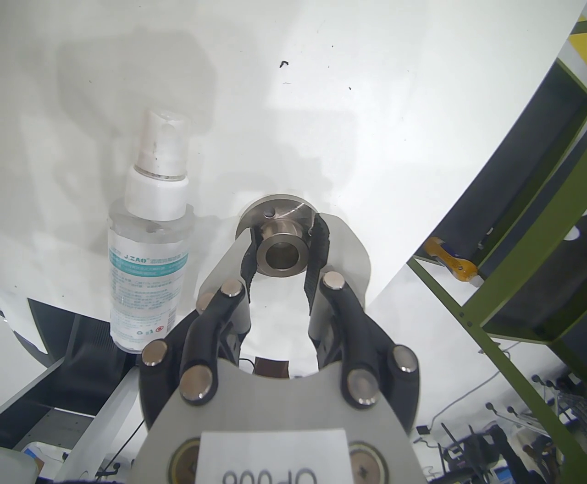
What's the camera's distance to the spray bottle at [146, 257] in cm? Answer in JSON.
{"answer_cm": 10.4}
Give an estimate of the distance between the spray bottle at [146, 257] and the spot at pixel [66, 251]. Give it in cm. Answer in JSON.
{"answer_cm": 8.9}
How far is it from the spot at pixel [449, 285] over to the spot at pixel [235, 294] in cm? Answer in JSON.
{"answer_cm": 128.9}
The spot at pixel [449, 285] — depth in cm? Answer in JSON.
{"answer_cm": 104.2}
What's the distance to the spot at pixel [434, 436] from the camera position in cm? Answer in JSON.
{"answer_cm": 182.5}
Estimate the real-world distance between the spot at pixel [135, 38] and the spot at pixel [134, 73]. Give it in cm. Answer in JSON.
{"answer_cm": 1.4}
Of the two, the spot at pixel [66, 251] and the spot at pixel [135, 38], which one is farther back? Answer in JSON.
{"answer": "spot at pixel [66, 251]"}
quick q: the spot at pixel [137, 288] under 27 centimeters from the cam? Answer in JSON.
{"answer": true}
